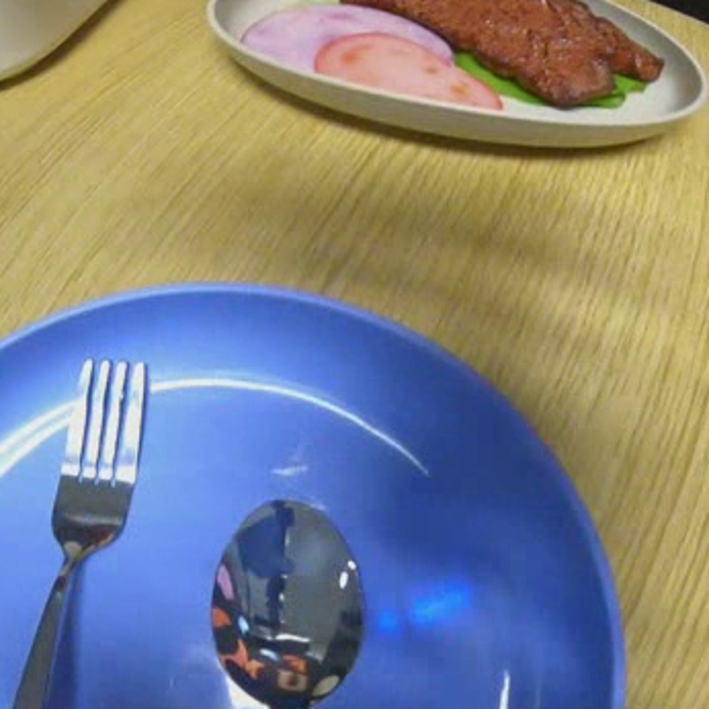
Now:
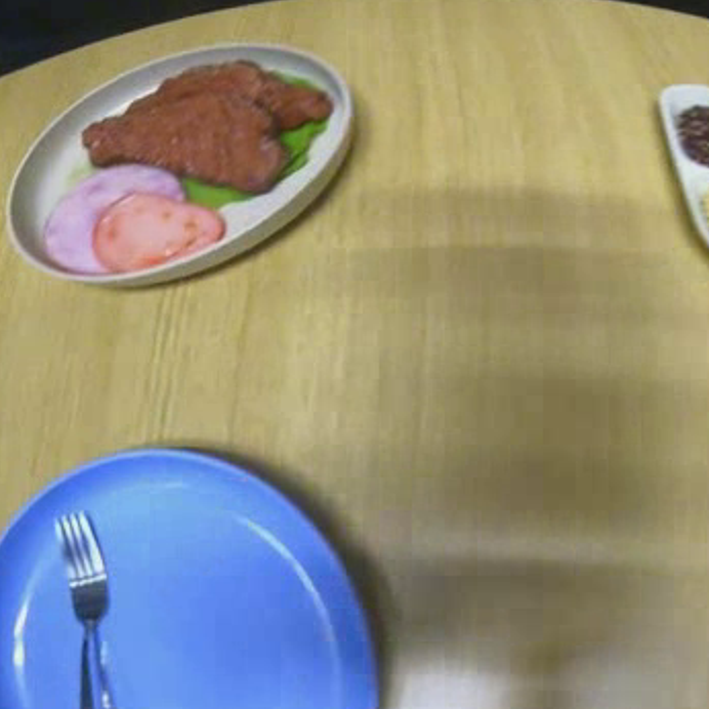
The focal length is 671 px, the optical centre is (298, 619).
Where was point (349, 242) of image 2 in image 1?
[652, 202]
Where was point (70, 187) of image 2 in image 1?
[303, 5]
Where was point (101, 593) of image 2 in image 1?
[114, 503]
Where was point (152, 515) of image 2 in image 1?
[264, 411]
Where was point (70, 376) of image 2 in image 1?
[196, 184]
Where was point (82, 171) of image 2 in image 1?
[326, 0]
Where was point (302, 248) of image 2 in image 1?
[591, 179]
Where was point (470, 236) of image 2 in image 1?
out of view
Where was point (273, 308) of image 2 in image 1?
[544, 219]
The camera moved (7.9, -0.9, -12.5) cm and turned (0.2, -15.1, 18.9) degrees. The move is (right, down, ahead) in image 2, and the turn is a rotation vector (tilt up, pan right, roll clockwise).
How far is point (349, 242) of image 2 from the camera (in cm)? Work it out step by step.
Match in image 1: (652, 202)
Lens distortion: too large to triangulate
Depth by eye ≈ 26.1 cm
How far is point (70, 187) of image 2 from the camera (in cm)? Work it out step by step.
Match in image 1: (303, 5)
Lens distortion: too large to triangulate
Depth by eye ≈ 29.8 cm
